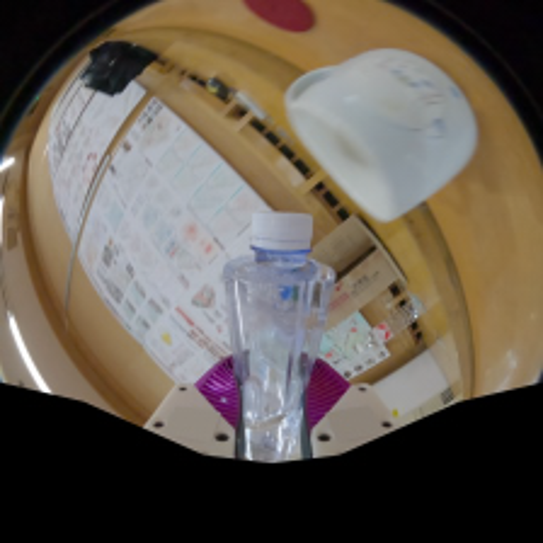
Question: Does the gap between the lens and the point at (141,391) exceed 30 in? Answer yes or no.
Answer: Yes

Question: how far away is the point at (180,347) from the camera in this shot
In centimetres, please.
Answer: About 104 cm

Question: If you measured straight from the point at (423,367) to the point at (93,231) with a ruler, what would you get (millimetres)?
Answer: About 1898 mm

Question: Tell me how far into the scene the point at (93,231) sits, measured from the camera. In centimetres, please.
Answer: About 91 cm

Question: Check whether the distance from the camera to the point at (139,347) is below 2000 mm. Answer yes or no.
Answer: Yes

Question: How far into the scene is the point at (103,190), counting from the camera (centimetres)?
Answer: About 81 cm

